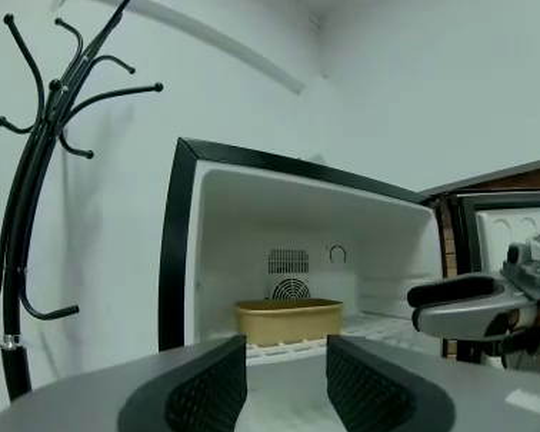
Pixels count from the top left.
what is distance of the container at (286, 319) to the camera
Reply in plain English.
Its depth is about 26.6 centimeters.
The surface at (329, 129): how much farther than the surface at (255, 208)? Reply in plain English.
78.1 centimeters more distance.
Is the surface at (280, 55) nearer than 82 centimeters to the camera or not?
nope
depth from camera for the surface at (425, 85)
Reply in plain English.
Roughly 76.6 centimeters from the viewpoint.
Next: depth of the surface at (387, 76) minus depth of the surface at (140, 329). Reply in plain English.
The gap is 45.4 centimeters.
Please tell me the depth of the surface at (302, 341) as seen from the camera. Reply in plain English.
The surface at (302, 341) sits about 26.2 centimeters away.
